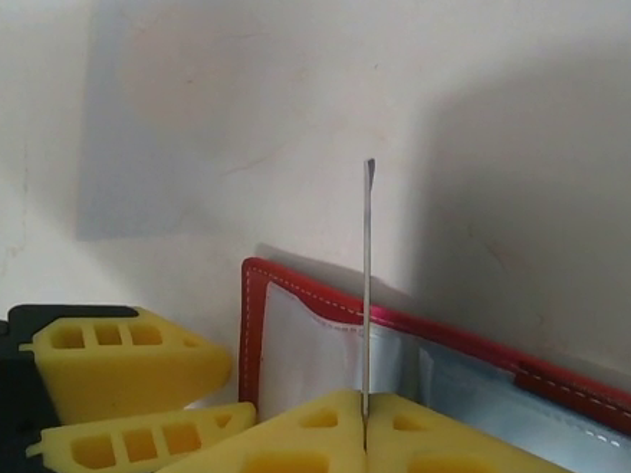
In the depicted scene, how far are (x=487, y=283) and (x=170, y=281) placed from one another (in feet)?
0.503

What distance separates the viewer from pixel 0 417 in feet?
0.575

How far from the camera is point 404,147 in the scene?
14.0 cm

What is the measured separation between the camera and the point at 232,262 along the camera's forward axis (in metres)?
0.204

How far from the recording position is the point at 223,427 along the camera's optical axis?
0.177 metres

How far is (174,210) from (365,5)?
123 millimetres

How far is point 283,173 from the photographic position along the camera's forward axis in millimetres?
179

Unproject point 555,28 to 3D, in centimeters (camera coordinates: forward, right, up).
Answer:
(10.8, 4.8, 4.2)

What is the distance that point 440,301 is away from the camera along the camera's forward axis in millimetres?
134

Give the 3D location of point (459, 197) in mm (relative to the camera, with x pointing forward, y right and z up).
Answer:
(128, 33, 9)

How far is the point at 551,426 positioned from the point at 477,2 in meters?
0.092

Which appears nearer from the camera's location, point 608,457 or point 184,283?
point 608,457

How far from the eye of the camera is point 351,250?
156mm

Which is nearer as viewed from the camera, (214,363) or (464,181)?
(464,181)

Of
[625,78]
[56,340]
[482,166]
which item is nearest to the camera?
[625,78]

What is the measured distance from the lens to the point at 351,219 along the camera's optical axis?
15.6cm

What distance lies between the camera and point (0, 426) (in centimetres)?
17.6

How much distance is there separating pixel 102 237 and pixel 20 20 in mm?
219

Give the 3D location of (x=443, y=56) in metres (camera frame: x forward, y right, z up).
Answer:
(0.130, 0.030, 0.042)

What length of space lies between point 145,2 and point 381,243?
6.87 inches

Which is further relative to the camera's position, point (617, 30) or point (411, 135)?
point (411, 135)

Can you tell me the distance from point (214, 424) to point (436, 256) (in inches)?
3.43

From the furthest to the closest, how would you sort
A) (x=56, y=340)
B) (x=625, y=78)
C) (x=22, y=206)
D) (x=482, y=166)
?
(x=22, y=206) > (x=56, y=340) > (x=482, y=166) > (x=625, y=78)
